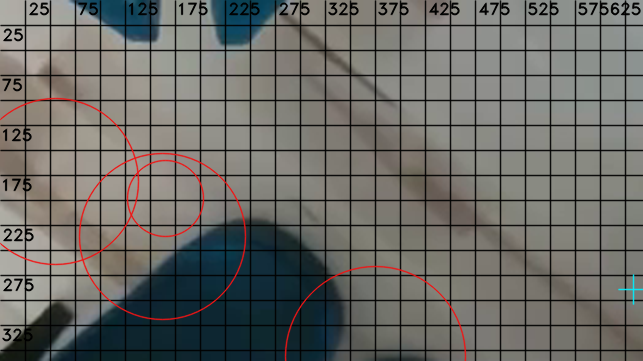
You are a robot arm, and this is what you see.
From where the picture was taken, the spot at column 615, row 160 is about 314 mm away.
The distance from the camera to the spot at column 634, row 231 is 320 mm.
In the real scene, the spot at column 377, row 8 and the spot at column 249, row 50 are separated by 52 mm, point to point.
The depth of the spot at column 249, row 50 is 314 mm.
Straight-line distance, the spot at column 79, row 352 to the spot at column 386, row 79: 162 mm.
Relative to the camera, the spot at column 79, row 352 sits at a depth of 314 mm.
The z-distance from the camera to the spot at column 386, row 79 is 313 mm.
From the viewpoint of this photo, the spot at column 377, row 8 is 307 mm away.
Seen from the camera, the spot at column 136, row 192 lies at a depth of 330 mm.
